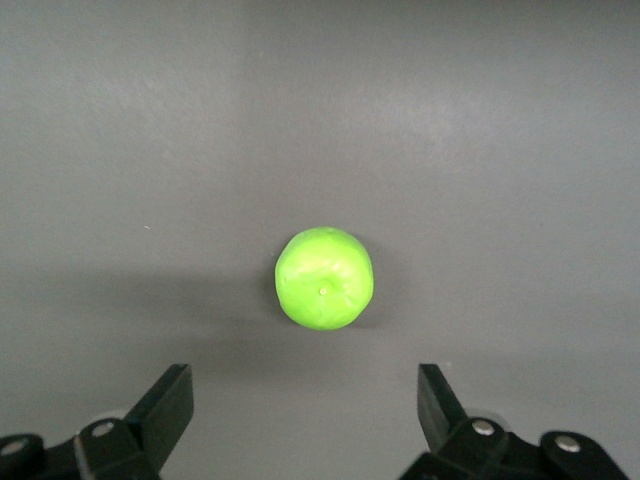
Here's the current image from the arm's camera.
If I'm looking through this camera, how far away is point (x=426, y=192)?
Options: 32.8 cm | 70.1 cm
32.8 cm
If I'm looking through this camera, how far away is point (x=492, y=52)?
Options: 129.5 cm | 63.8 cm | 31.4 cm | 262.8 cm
31.4 cm
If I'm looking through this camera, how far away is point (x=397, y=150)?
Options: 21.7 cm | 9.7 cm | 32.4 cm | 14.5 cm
32.4 cm
